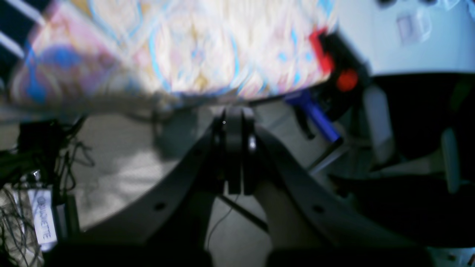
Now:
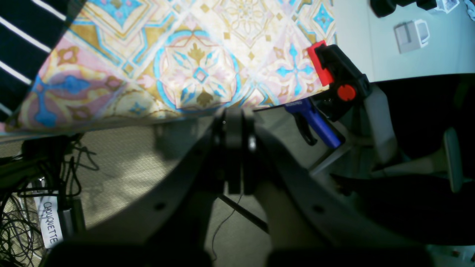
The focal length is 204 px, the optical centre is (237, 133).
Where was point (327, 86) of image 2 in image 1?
[327, 76]
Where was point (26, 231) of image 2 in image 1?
[20, 226]
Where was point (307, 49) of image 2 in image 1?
[308, 36]
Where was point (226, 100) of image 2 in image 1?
[223, 86]
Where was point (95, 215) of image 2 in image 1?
[89, 212]
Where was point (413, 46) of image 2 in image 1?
[414, 39]
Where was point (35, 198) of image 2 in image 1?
[28, 193]
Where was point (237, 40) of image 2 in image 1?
[236, 21]
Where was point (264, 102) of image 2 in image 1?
[262, 90]
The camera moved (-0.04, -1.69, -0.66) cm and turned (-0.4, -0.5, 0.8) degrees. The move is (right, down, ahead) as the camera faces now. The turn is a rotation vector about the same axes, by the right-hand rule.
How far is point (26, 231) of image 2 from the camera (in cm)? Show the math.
Match in image 1: (20, 226)
Lens distortion: too large to triangulate
Depth by eye ≈ 64.4 cm
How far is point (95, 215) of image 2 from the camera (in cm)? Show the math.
Match in image 1: (89, 212)
Lens distortion: small
Corrected for the turn = (89, 212) rotated by (0.4, 0.5, -0.8) degrees = (93, 212)
Parallax in y = 212 - 215 = -3 px, too small to triangulate
Depth by eye ≈ 78.3 cm
